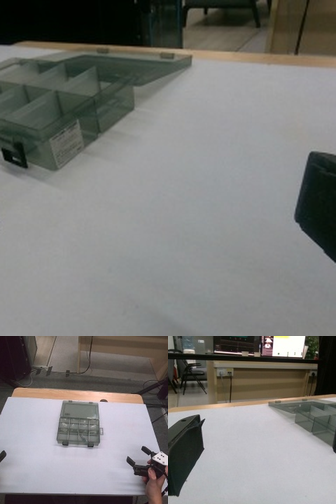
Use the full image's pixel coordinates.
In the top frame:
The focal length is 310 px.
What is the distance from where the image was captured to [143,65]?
410 millimetres

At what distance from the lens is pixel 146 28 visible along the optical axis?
1.68 m

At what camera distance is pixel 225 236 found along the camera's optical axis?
18.7 cm

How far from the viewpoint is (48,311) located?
0.492 feet

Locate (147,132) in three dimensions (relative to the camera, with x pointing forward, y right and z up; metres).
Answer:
(0.289, -0.020, 0.034)

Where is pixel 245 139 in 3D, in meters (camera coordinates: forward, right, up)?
(0.269, 0.064, 0.024)

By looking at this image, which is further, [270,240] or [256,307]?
[270,240]

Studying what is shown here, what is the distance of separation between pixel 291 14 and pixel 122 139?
134.6cm

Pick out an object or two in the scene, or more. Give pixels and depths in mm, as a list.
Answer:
- small white label [66, 142]: 243 mm

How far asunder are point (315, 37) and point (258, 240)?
1.42m

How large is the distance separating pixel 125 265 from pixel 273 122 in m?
0.19

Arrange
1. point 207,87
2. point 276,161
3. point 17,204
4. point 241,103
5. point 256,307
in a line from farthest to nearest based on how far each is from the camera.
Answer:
point 207,87, point 241,103, point 276,161, point 17,204, point 256,307

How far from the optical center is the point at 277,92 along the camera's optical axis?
335mm

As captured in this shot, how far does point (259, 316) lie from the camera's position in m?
0.15

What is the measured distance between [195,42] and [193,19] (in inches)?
34.21

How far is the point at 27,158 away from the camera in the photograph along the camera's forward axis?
0.25 metres

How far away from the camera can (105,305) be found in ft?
0.50

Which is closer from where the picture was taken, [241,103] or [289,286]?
[289,286]
